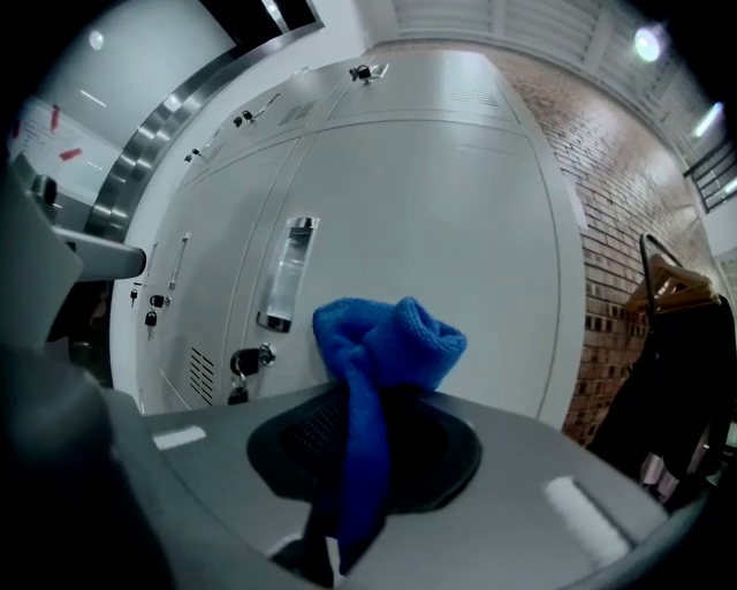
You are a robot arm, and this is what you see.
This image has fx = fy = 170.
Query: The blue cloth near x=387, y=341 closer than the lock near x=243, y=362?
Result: yep
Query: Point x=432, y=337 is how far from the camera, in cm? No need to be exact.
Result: ~8 cm
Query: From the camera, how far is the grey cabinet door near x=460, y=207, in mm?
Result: ~119 mm
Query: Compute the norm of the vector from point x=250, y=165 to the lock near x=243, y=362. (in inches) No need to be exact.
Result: ~11 in
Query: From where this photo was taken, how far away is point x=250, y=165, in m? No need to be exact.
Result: ~0.21 m
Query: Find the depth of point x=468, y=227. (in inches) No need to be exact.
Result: ~5 in
